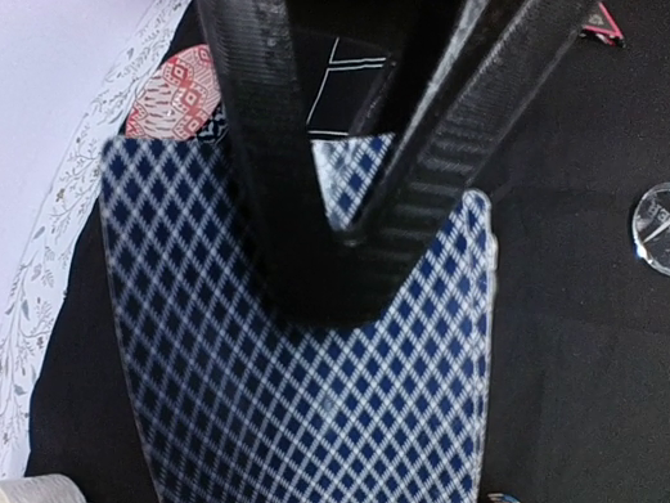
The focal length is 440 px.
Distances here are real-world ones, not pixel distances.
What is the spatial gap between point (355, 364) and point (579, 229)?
9.52 inches

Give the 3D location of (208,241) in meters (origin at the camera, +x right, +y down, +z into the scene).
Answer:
(-0.016, -0.001, 0.056)

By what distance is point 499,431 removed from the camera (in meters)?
0.229

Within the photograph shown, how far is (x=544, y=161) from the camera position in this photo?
269 millimetres

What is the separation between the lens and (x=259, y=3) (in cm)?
4.3

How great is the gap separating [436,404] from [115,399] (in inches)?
14.36

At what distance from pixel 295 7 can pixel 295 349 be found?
0.253 ft

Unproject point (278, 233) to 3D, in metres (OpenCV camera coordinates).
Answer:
(-0.007, -0.002, 0.055)

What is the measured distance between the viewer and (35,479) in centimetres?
30.4

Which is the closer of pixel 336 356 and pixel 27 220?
pixel 336 356

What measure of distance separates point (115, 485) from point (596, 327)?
39.1cm

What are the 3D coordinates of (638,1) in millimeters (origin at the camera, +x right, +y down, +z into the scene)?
(260, -215, 272)

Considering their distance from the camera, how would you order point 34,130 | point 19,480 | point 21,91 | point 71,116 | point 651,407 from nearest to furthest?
point 651,407 < point 19,480 < point 21,91 < point 34,130 < point 71,116

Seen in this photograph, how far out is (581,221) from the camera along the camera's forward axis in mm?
247

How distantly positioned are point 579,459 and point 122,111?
0.563 metres

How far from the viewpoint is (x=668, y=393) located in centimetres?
19.6

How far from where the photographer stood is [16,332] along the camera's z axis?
1.434 feet

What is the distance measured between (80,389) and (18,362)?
14.8 cm

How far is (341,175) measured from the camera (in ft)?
0.198

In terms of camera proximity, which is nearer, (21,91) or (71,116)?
(21,91)

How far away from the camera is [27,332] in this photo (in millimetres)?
426

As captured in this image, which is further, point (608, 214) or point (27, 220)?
point (27, 220)

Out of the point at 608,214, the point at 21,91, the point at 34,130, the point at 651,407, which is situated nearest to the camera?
the point at 651,407
